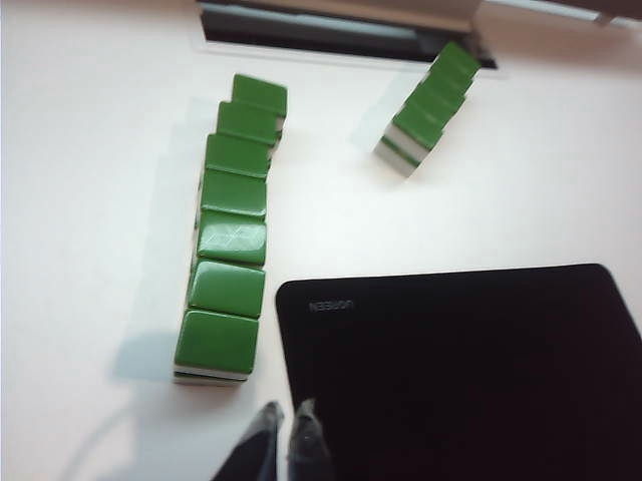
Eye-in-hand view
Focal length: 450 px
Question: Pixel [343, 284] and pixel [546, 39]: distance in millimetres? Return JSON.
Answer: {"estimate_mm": 560}

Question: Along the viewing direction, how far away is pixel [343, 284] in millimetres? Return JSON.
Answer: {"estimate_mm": 353}

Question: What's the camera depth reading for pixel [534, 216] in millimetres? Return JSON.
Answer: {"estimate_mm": 481}

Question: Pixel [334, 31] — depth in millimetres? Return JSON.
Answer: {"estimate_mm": 507}

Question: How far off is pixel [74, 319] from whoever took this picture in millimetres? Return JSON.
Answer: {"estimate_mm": 278}

